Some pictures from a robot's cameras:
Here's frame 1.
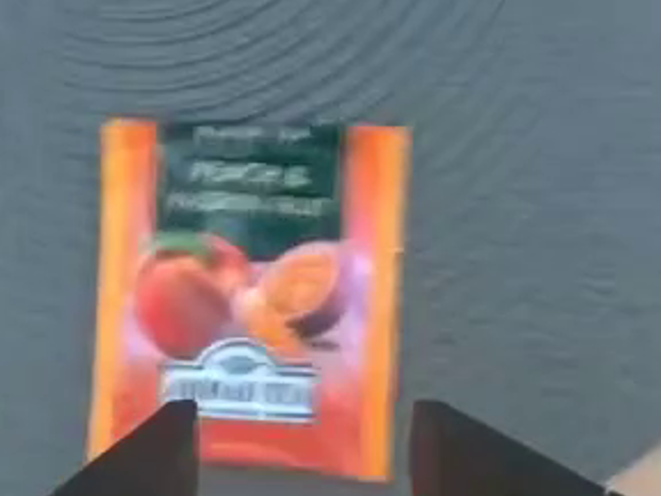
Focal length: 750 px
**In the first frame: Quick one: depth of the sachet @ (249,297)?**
~163 mm

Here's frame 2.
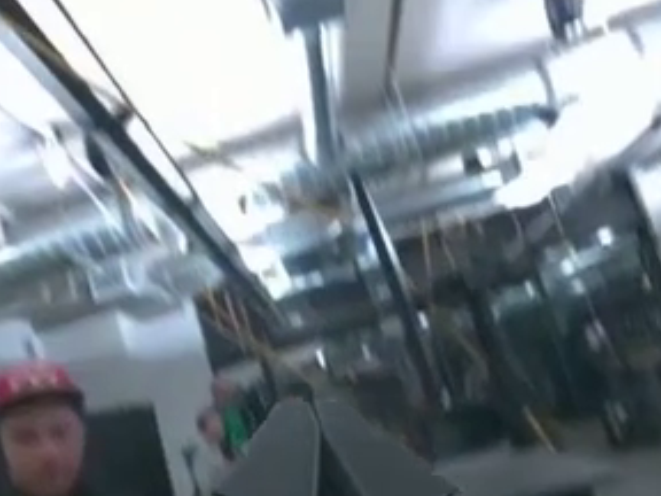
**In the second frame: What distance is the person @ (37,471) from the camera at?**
~1045 mm

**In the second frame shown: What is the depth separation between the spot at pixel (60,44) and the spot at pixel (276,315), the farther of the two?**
~1211 mm

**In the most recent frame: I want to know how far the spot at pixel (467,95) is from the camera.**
~4075 mm

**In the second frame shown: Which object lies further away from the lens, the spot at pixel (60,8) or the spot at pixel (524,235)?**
The spot at pixel (524,235)

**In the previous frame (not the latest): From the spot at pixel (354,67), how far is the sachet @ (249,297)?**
~57 mm

